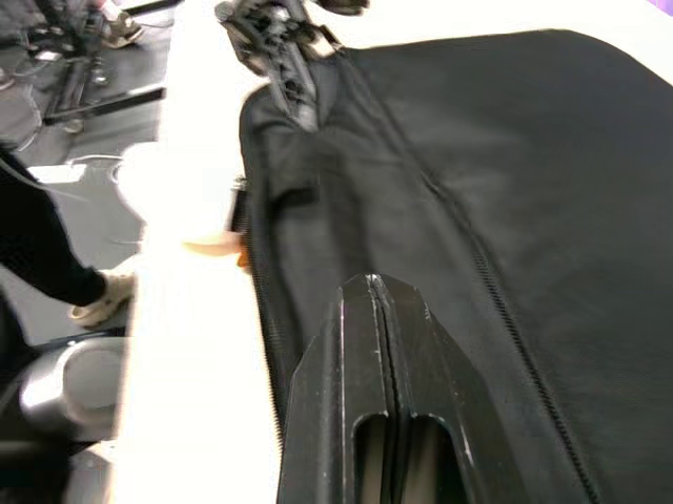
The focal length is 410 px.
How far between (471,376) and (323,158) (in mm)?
211

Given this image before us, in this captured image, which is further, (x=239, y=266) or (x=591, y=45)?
(x=591, y=45)

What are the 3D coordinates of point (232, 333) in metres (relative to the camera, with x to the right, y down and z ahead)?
(-0.056, 0.045, 0.227)

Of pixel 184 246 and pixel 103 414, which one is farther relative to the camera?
pixel 103 414

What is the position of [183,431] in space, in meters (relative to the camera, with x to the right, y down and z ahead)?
(-0.073, 0.087, 0.201)

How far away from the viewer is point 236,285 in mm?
244

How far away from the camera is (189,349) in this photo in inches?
8.89

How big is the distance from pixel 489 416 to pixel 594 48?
0.39 metres

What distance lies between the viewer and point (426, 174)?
9.99 inches

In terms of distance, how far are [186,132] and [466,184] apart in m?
0.23

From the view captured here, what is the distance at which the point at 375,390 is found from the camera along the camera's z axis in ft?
0.20

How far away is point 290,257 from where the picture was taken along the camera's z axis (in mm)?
242

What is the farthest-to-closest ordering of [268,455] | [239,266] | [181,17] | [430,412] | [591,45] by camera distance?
[181,17] > [591,45] > [239,266] > [268,455] > [430,412]

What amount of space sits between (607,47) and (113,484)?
0.46m

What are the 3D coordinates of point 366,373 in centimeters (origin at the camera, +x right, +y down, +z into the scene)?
(0.5, 1.9, 6.3)

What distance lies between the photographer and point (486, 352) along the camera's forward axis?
0.626 ft

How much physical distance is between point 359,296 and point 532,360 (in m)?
0.15

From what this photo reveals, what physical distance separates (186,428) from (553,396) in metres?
0.17

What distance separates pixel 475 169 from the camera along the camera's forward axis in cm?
25.8

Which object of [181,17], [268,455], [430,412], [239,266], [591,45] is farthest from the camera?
[181,17]

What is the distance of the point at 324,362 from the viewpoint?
0.220ft

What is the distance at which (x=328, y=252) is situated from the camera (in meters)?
0.22

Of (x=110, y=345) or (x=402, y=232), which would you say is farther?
(x=110, y=345)
